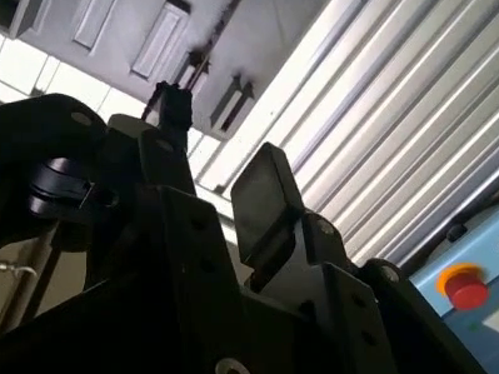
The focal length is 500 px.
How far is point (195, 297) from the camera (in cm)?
7.2
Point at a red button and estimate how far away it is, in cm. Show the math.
Location: (467, 290)
Opposite edges: (455, 274), (477, 306)
Apparent size = √((477 − 455)² + (306 − 274)²) = 39 px
True size ≈ 3.0 cm
Depth = focal length × true size ÷ apparent size = 500 × 3.0 ÷ 39 = 38.5 cm
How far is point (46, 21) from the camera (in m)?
0.326
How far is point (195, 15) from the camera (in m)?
0.324
